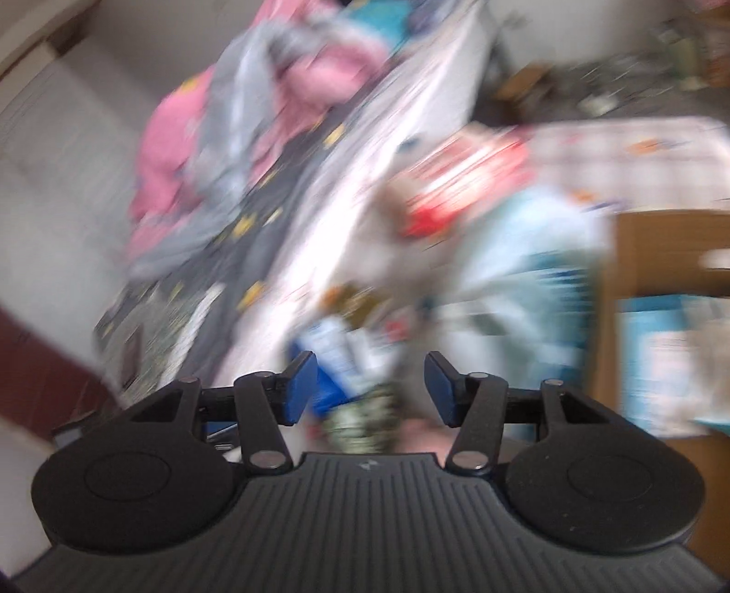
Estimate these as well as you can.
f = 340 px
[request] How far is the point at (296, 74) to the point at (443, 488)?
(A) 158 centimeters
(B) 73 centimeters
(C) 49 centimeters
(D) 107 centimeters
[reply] (D) 107 centimeters
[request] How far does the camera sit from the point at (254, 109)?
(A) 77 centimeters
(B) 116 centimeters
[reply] (A) 77 centimeters
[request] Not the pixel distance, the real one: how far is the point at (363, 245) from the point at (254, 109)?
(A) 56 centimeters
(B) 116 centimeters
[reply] (A) 56 centimeters
